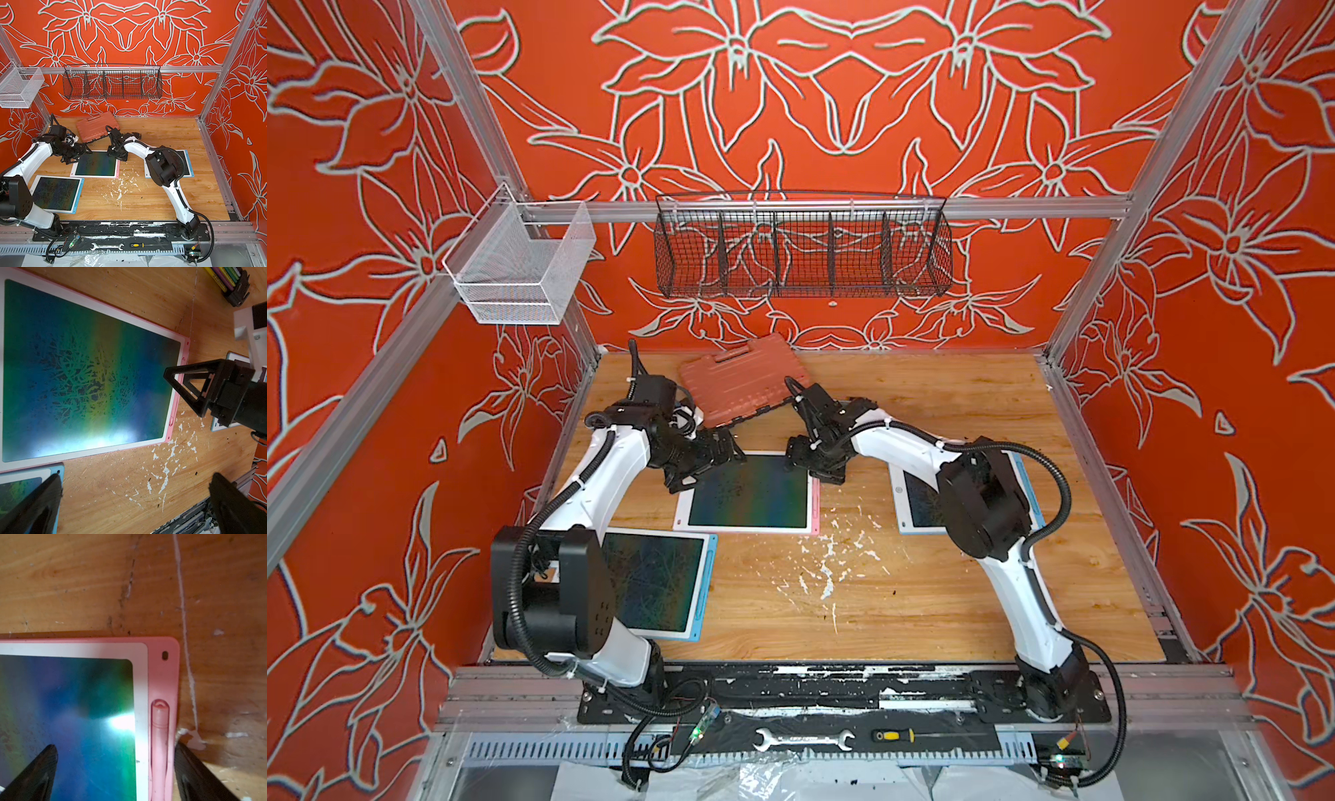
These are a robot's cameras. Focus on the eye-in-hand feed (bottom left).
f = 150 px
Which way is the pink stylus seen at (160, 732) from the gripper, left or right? Pretty sure it's right.
